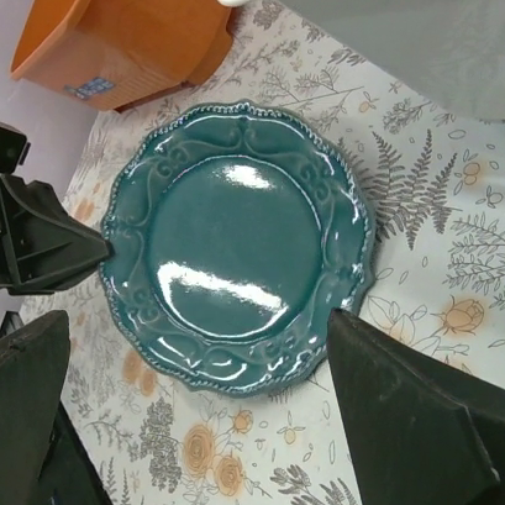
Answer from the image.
Query: Forward distance along the approach axis, fingertips to the blue plate located at (240, 230) (cm)?
Result: 15.8
Query: Identify whether the blue plate located at (240, 230) is left or right of the gripper in the image.
Result: right
